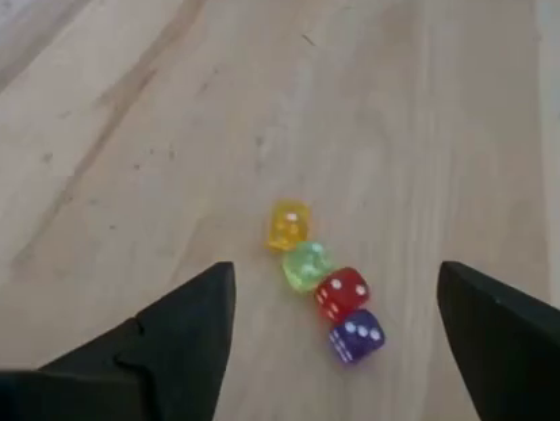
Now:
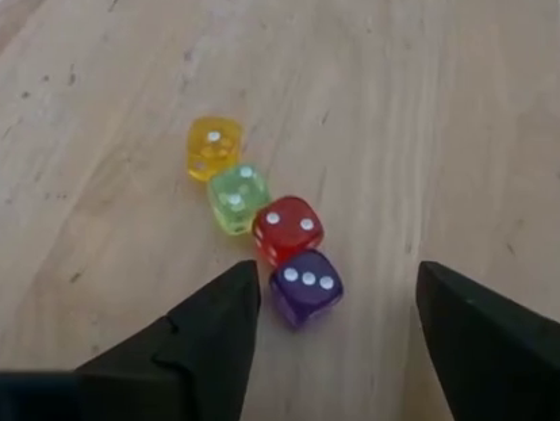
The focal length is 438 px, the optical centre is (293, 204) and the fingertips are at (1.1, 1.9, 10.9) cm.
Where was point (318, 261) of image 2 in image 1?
[367, 317]
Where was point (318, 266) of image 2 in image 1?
[367, 321]
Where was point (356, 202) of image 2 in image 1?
[390, 271]
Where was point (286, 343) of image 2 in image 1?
[340, 377]
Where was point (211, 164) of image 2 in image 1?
[289, 238]
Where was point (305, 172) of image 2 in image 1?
[352, 245]
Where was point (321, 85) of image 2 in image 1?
[362, 174]
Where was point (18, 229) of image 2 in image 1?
[139, 276]
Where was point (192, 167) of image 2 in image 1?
[273, 239]
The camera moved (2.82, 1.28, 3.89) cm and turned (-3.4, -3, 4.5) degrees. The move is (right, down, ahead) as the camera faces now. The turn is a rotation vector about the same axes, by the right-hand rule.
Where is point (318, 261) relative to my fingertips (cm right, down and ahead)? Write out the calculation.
Match in image 1: (367, 317)
Lens distortion: small
With the camera's turn undone = (367, 317) rotated by (3.4, 3, -4.5) degrees = (397, 284)
Shift in x = 397 - 318 = 79 px
Pixels from centre = 397 - 293 = 104 px
Depth = (focal length · move right - pixels from centre · move ahead) / shift = (438 · 2.82 - 104 · 3.89) / 79 = (1235.16 - 404.56) / 79 = 830.6 / 79 = 10.5 cm
Right of the camera = (x - centre x) · depth / focal length = (318 - 293) · 10.5 / 438 = 0.6 cm
Down from the camera = (y - centre y) · depth / focal length = (261 - 204) · 10.5 / 438 = 1.4 cm
From the fingertips = (right, down, depth) - fingertips = (0.6, 1.4, 10.5) - (1.1, 1.9, 10.9) = (-0.5, -0.5, -0.4) cm
If I closed now, would that point be between the fingertips? yes
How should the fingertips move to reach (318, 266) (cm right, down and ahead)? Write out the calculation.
Match in image 1: (367, 321)
Lens distortion: small
With the camera's turn undone = (367, 321) rotated by (3.4, 3, -4.5) degrees = (398, 288)
Shift in x = 398 - 318 = 80 px
Pixels from centre = 398 - 293 = 105 px
Depth = (focal length · move right - pixels from centre · move ahead) / shift = (438 · 2.82 - 105 · 3.89) / 80 = (1235.16 - 408.45) / 80 = 826.71 / 80 = 10.3 cm
Right of the camera = (x - centre x) · depth / focal length = (318 - 293) · 10.3 / 438 = 0.6 cm
Down from the camera = (y - centre y) · depth / focal length = (266 - 204) · 10.3 / 438 = 1.5 cm
From the fingertips = (right, down, depth) - fingertips = (0.6, 1.5, 10.3) - (1.1, 1.9, 10.9) = (-0.5, -0.4, -0.6) cm
If I closed now, would that point be between the fingertips? yes
